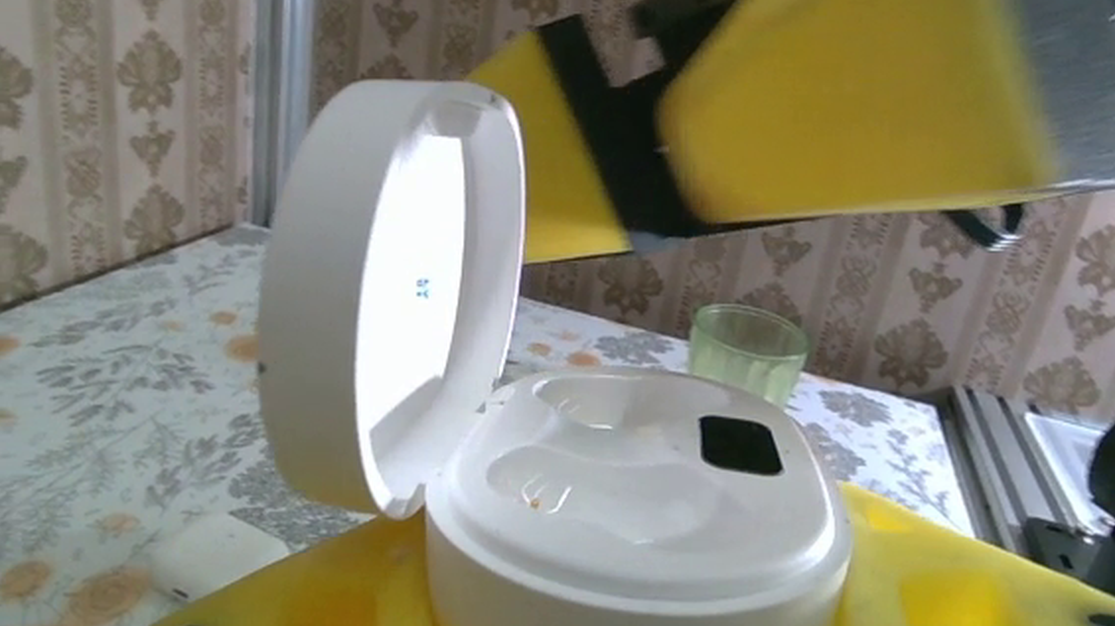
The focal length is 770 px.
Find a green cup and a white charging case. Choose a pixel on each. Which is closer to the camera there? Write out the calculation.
Green cup: pixel (733, 330), depth ≈ 57.0 cm
White charging case: pixel (636, 530), depth ≈ 6.3 cm
Comparison: 6.3 < 57.0
Answer: white charging case
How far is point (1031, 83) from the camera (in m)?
0.08
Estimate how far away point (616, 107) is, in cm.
18.9
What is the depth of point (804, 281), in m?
0.74
